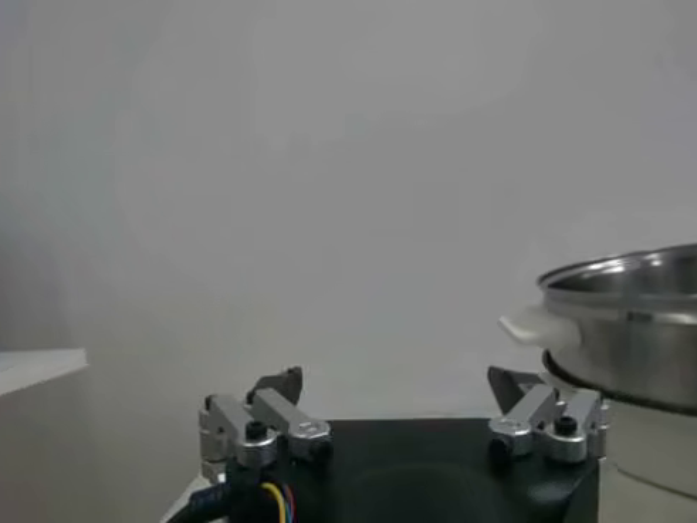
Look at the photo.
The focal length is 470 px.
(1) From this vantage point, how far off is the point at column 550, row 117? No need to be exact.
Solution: 25in or so.
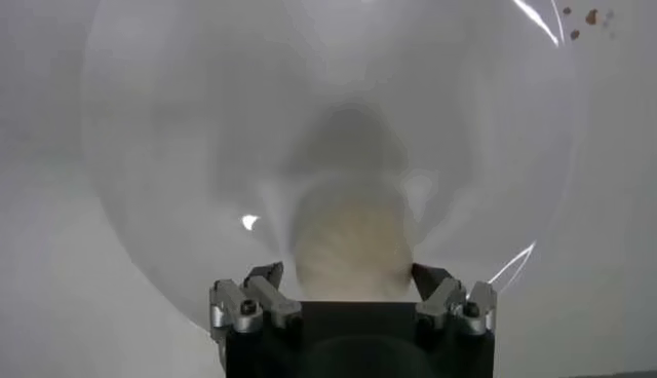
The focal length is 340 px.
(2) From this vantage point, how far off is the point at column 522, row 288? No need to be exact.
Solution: 11in or so.
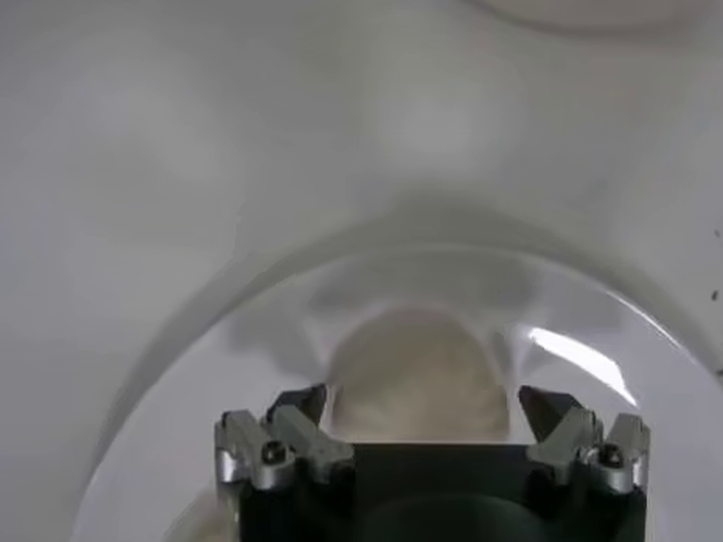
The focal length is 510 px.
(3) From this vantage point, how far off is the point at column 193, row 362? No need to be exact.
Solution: 9in or so.
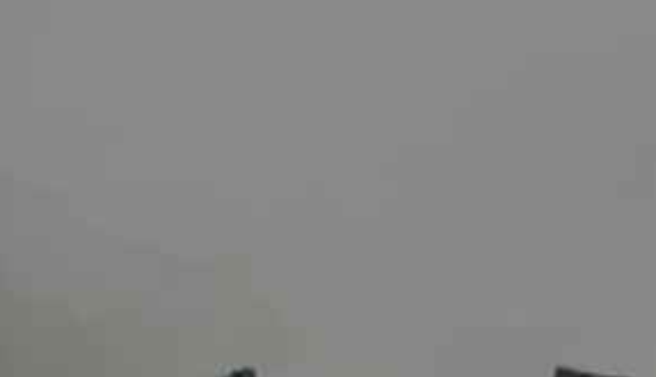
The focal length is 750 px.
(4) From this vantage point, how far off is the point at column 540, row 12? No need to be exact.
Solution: 26in or so.
